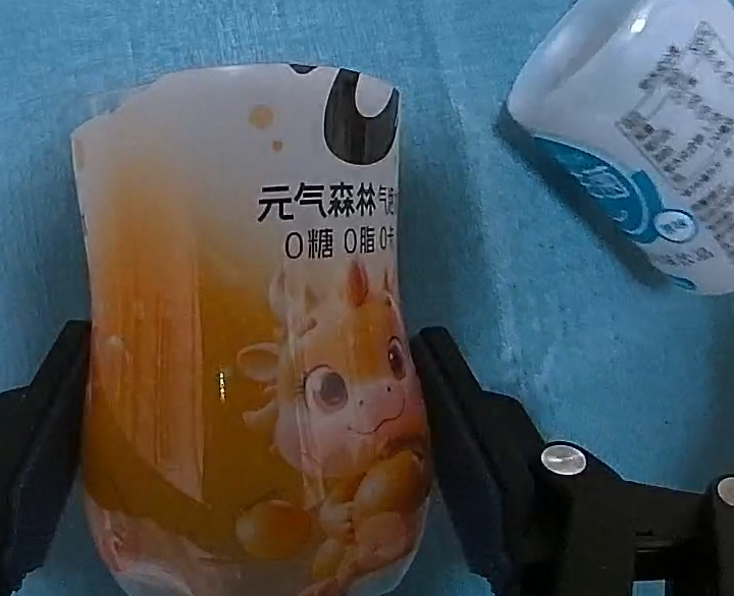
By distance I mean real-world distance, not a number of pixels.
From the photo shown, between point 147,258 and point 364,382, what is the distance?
35mm

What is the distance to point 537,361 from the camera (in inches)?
6.74

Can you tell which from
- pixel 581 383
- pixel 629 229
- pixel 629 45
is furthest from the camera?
pixel 581 383

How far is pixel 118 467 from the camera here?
0.281ft

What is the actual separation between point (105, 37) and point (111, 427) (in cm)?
10.1

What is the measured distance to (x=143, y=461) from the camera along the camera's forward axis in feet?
0.274

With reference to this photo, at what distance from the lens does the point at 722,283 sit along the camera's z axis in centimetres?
14.4

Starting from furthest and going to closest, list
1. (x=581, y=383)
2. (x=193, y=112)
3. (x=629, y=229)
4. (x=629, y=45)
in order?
(x=581, y=383), (x=629, y=229), (x=629, y=45), (x=193, y=112)

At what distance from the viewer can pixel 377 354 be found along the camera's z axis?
0.092 m

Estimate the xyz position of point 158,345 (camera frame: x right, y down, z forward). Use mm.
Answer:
(-28, 7, 83)

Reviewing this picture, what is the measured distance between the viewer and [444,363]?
0.107m

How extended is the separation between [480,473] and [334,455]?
0.021m

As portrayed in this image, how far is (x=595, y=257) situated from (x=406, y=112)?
0.231ft

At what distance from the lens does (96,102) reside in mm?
133

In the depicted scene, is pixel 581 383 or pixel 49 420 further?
pixel 581 383

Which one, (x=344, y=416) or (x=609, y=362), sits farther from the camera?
(x=609, y=362)

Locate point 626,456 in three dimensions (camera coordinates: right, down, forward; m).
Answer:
(0.082, 0.052, 0.183)

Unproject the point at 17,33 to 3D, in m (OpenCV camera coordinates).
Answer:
(-0.086, -0.064, 0.129)

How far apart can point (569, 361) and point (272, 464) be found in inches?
4.57

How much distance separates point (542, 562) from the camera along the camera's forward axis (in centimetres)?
7.4

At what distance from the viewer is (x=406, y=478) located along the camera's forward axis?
93 mm

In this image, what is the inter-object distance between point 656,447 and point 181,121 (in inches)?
6.99

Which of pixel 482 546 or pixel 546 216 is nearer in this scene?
pixel 482 546
